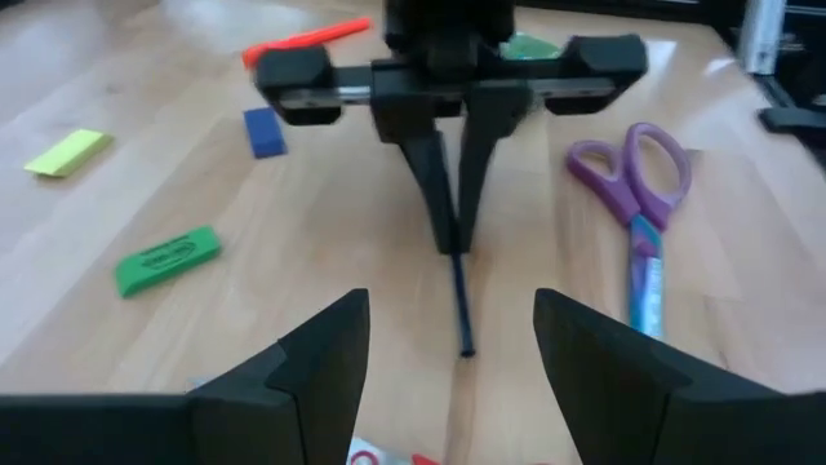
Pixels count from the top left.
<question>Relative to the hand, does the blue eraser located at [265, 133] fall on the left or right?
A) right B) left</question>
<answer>B</answer>
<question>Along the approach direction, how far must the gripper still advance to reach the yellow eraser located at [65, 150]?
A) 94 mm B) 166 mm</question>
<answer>B</answer>
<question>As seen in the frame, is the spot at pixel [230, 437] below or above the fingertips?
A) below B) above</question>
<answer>A</answer>
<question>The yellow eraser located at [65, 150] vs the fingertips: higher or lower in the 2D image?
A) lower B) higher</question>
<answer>B</answer>
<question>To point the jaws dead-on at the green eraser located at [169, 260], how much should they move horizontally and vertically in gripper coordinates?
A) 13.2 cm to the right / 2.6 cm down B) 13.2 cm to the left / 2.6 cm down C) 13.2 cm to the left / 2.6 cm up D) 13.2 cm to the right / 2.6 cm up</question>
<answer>B</answer>
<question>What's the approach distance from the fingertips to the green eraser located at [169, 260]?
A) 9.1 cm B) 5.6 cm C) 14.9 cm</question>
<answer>A</answer>
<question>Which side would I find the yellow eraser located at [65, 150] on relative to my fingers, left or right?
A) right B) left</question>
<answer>B</answer>
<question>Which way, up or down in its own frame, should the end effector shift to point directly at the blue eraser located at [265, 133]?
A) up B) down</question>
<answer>A</answer>
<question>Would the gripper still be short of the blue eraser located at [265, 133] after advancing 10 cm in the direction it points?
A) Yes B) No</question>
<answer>A</answer>
